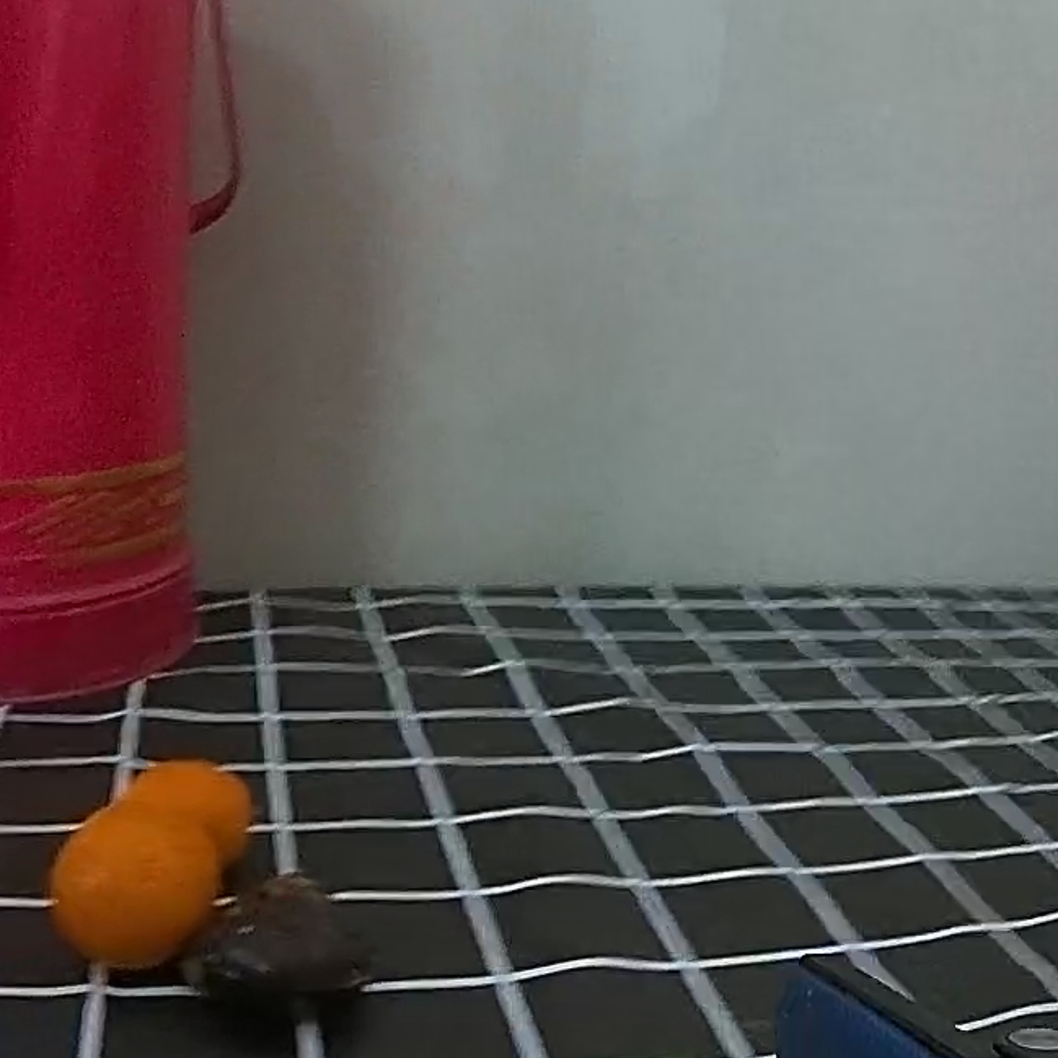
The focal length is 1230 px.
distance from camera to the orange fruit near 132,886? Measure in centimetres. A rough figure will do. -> ~25 centimeters.
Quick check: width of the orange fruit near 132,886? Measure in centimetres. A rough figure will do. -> ~4 centimeters.
